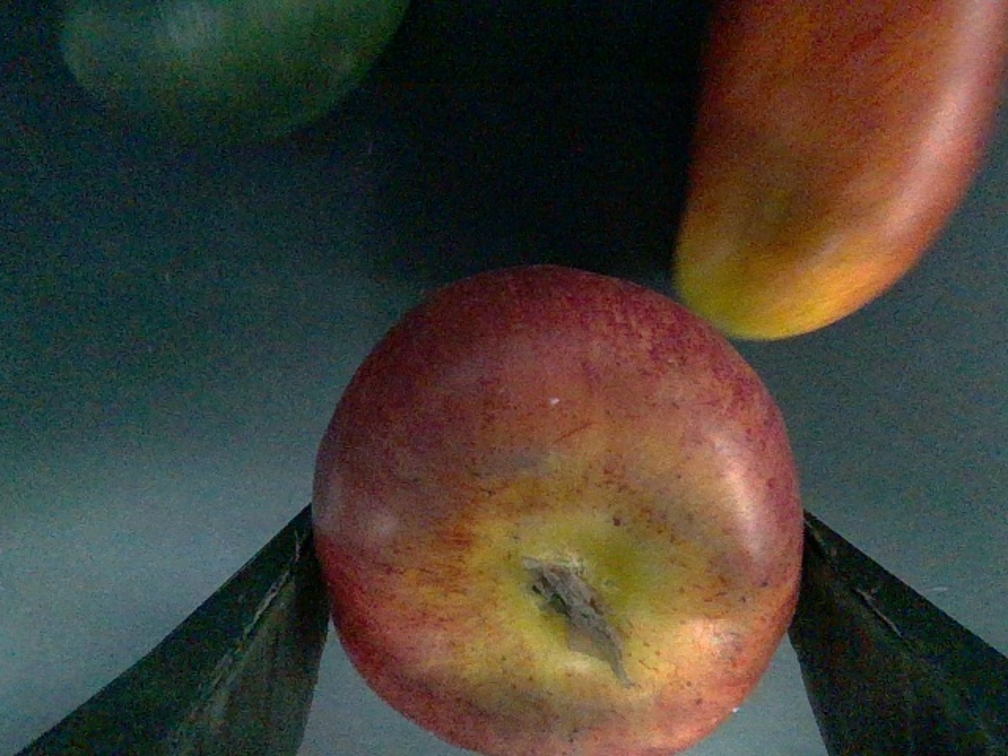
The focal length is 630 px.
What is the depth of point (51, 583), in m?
0.199
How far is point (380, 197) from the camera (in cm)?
17.4
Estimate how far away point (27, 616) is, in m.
0.200
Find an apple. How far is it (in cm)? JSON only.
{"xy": [558, 507], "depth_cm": 7.1}
